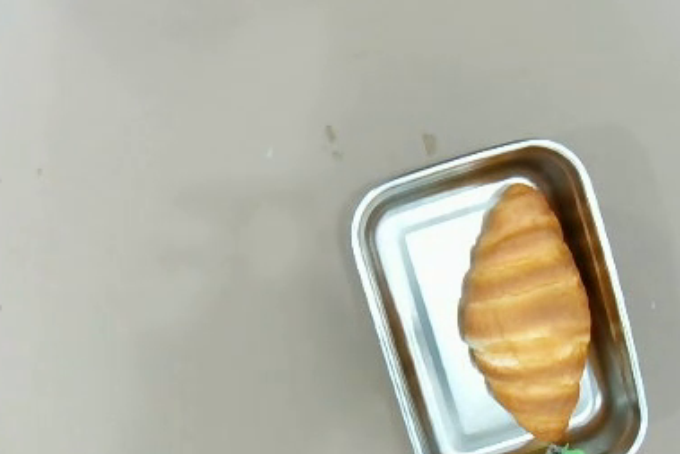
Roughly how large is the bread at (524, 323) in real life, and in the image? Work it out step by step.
True size ≈ 13.6 cm
Endpoints: (524, 185), (524, 427)
Size in the image = 427 − 185 = 242 px
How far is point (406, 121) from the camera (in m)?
0.369
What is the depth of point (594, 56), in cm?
35.8
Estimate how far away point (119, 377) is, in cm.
39.2
